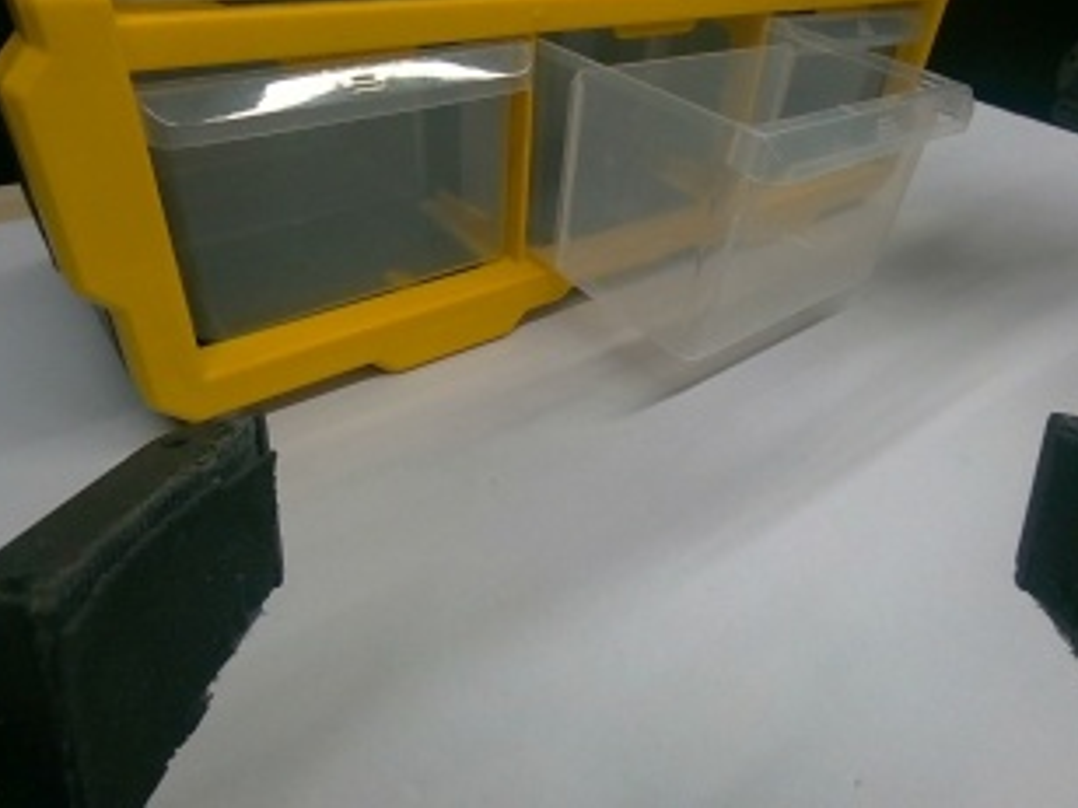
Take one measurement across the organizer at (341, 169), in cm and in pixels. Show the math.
True span ≈ 27.1 cm
Opposite edges: (33, 194), (897, 194)
Span in the image = 897 - 33 = 864 px
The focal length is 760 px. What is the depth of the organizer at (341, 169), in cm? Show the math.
Depth = focal length · true span / span in the image = 760 · 27.1 / 864 = 23.8 cm
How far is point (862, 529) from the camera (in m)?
0.23
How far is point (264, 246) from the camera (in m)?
0.23
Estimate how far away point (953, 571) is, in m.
0.22
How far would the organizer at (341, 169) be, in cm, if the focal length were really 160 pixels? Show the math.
Depth = focal length · true span / span in the image = 160 · 27.1 / 864 = 5.0 cm
